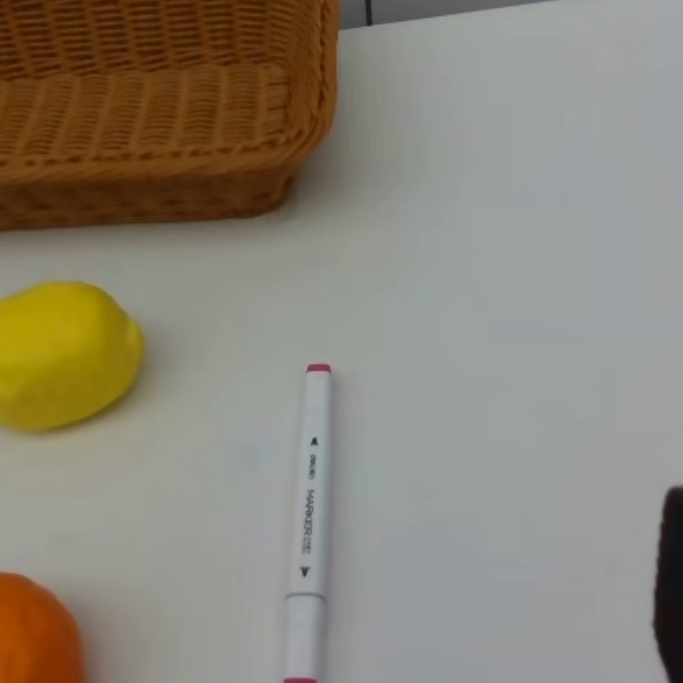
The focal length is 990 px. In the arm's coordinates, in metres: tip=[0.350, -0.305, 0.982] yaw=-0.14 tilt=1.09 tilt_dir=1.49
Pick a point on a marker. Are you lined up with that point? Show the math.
Marker: at (309, 513)
Going straight down, the gripper lands: below the picture
Offset right in the picture ~ -0.020 m
Offset up in the picture ~ 0.143 m
Picture right, in the arm's axes = (cos(yaw), sin(yaw)) = (cos(-0.14), sin(-0.14)) = (0.990, -0.140)
Picture up, in the arm's axes = (-sin(yaw), cos(yaw)) = (0.140, 0.990)
Move = offset right * picture right + offset up * picture up = -0.020 * (0.990, -0.140) + 0.143 * (0.140, 0.990) = (0.000, 0.144) m
New position = tip + move = (0.350, -0.305) + (0.000, 0.144) = (0.350, -0.161) m
Distance to move = sqrt(0.000**2 + 0.144**2) = 0.144 m
Lined up (within 0.02 m)? 0.144 >= 0.02, so no
